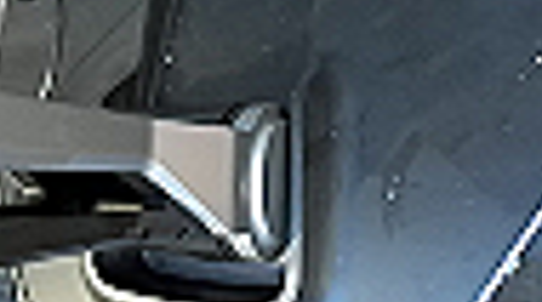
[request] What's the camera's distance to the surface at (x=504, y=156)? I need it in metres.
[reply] It's roughly 0.374 m from the lens.
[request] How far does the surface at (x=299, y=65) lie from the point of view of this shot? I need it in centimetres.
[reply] Approximately 48.2 cm.
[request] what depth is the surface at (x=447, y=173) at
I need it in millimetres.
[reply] Depth: 387 mm.
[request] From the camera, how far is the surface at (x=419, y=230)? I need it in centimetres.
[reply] Somewhere near 38.7 cm.
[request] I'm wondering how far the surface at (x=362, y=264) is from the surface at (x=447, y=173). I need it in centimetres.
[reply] Close to 9.9 cm.
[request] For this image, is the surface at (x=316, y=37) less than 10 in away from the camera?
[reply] no
